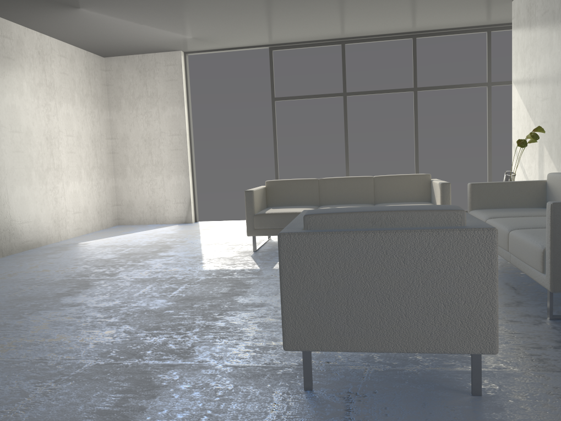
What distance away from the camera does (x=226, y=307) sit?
2.90 metres

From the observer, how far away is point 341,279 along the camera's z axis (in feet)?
5.66

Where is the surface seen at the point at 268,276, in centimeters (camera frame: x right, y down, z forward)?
(-9, 49, 363)

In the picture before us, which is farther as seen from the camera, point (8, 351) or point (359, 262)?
point (8, 351)

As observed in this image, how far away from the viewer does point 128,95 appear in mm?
7209

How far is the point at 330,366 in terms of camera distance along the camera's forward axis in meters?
2.01

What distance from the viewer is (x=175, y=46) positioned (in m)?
6.72

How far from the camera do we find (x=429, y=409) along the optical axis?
163 cm

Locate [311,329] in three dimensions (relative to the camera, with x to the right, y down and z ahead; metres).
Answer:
(0.11, 0.43, 1.76)

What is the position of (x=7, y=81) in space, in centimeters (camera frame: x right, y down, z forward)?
(-292, -137, 521)

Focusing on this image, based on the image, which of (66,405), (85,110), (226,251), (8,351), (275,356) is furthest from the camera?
(85,110)

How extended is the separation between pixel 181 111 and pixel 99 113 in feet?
3.87

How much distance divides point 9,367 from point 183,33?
193 inches

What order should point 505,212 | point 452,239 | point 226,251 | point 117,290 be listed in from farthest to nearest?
point 226,251
point 505,212
point 117,290
point 452,239

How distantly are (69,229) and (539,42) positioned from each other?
5712 millimetres

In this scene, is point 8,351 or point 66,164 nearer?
point 8,351

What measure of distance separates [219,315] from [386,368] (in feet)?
3.63

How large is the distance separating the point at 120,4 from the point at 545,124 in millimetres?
4301

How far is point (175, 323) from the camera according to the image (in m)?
2.66

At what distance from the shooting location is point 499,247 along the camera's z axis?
10.7 ft

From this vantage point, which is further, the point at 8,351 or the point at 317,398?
the point at 8,351

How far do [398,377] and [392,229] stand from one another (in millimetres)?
608

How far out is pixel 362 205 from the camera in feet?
15.9
